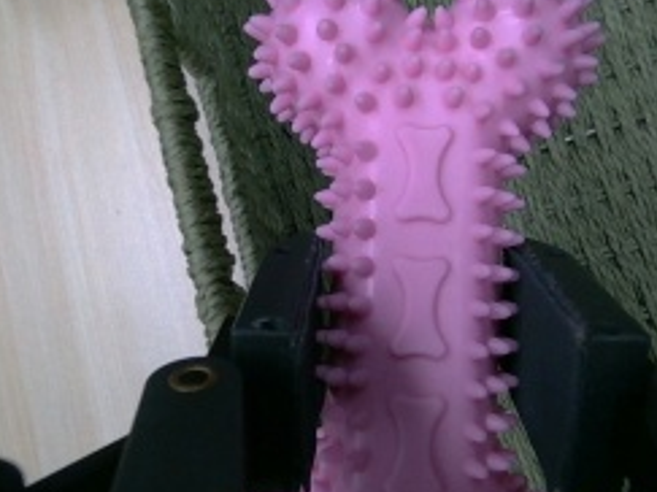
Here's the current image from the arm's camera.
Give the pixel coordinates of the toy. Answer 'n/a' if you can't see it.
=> (417, 225)
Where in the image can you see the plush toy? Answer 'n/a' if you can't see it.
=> n/a
